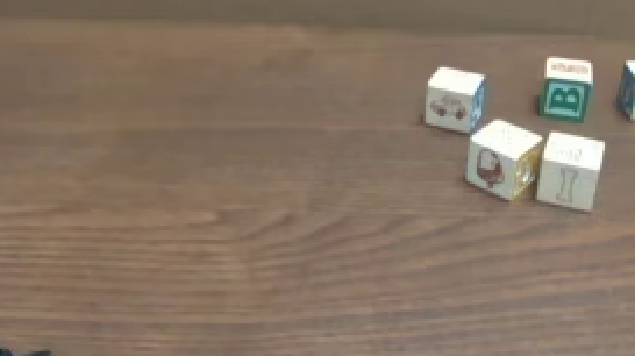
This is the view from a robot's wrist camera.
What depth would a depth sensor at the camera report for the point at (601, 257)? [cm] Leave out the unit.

37.1

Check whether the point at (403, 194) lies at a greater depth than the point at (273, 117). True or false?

False

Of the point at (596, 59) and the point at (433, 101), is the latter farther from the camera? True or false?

False

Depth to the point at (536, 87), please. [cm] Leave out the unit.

52.5

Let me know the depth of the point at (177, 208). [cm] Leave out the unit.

41.2

